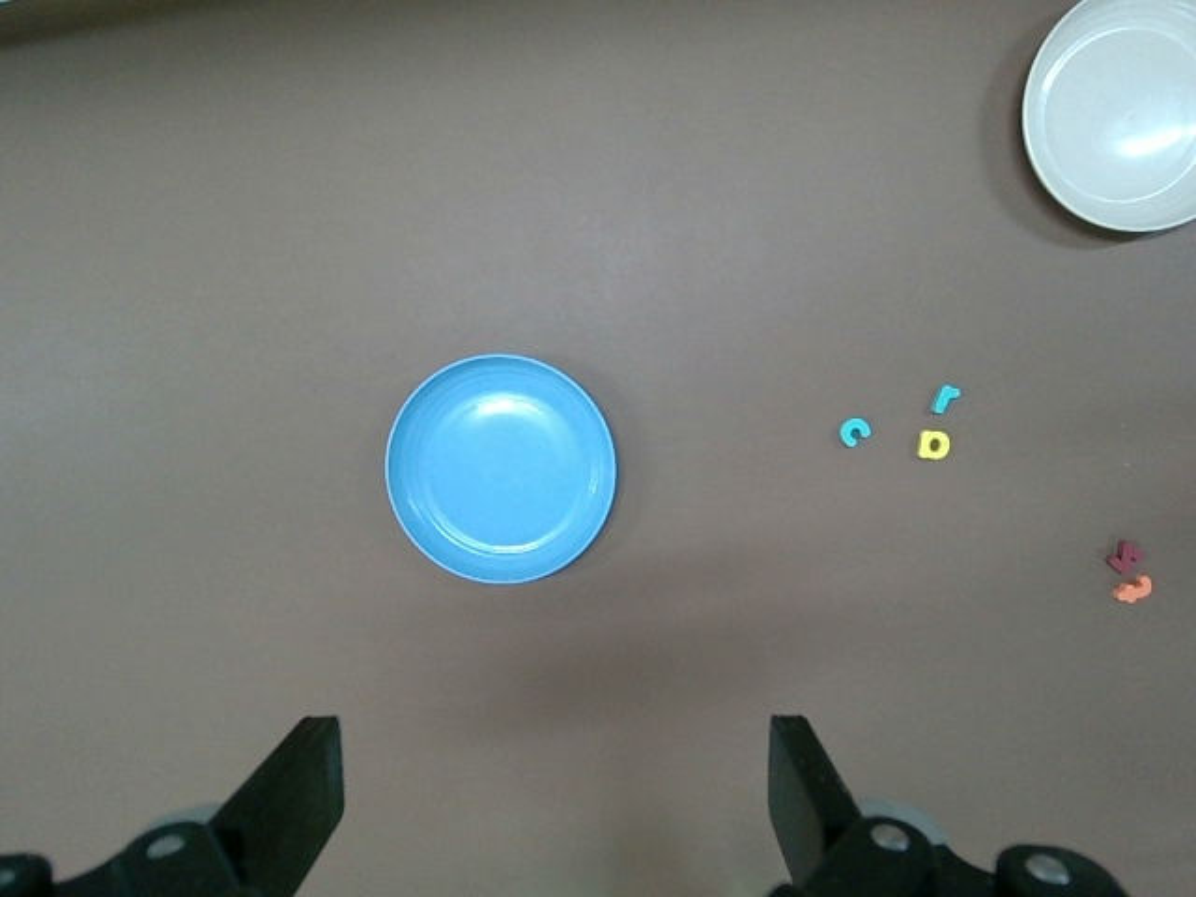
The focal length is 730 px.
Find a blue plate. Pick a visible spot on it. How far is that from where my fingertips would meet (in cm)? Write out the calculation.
Where the fingertips would meet: at (558, 730), depth ≈ 16.4 cm
Blue plate: at (499, 449), depth ≈ 63.6 cm
Ahead = object depth − fingertip depth = 63.6 − 16.4 = 47.2 cm
Right of the fingertips ≈ -8.1 cm
Down from the fingertips ≈ -6.9 cm
Total distance = √(ahead² + right² + down²) = √(47.2² + (-8.1)² + (-6.9)²) = 48.4 cm
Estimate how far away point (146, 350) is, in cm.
64.5
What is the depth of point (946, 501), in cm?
63.7
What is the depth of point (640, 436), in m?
0.639
